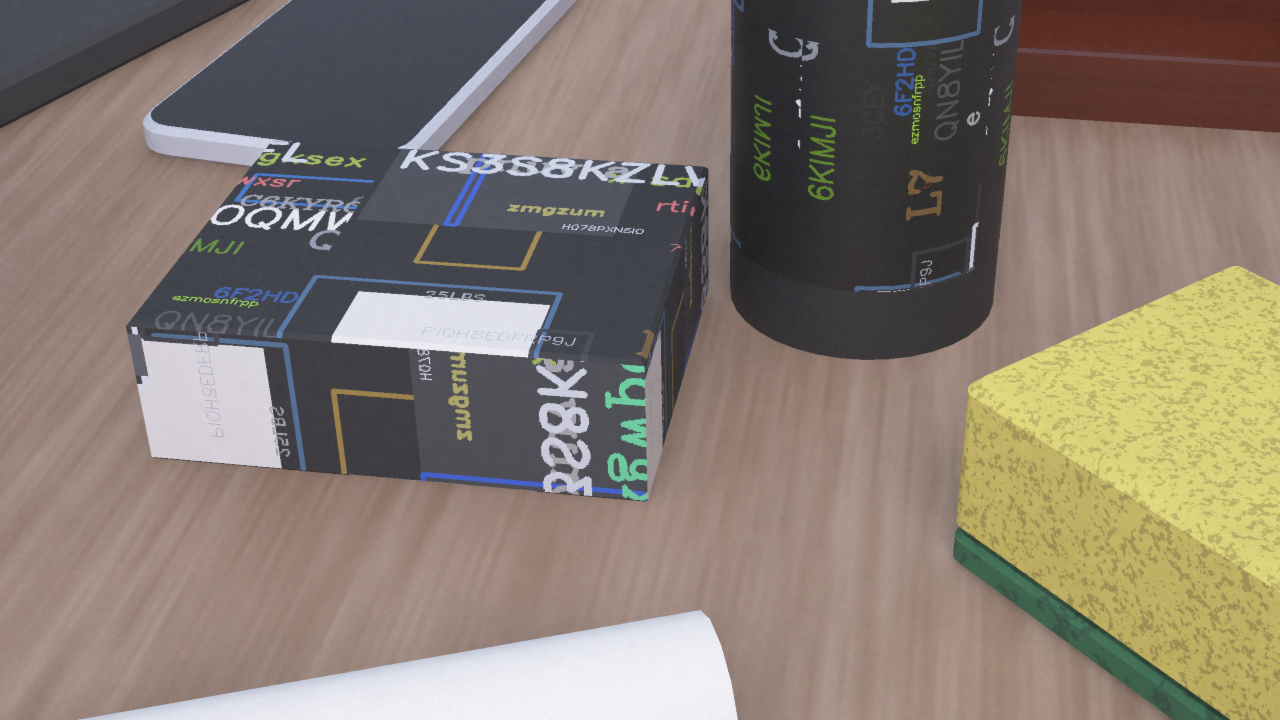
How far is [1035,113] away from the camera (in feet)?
1.444

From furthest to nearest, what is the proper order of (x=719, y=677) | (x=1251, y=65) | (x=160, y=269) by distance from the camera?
(x=1251, y=65)
(x=160, y=269)
(x=719, y=677)

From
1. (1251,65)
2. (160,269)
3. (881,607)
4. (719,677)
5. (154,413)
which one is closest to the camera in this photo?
(719,677)

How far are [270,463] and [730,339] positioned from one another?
0.092 meters

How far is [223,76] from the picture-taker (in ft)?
1.479

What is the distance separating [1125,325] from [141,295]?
0.199 m

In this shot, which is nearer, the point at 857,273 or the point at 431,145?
the point at 857,273

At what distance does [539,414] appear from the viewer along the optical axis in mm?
308

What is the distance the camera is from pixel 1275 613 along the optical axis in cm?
24.2

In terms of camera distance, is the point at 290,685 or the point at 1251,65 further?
the point at 1251,65

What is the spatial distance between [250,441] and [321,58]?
16.4 cm

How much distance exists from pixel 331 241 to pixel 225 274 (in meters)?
0.021

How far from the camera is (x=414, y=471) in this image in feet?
1.046

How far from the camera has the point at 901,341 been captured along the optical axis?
34.9 cm

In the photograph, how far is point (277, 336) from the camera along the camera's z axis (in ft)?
1.013

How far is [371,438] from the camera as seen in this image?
1.039ft

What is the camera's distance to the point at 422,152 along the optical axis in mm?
366

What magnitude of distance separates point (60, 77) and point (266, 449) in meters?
0.179

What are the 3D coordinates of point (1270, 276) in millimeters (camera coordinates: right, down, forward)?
(128, -17, 374)

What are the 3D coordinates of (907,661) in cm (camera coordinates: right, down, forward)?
(4.1, 4.6, 27.9)

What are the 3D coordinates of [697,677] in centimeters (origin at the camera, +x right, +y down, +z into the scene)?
(0.8, 4.2, 24.2)

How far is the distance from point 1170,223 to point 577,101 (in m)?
0.146

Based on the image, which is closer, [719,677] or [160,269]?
[719,677]
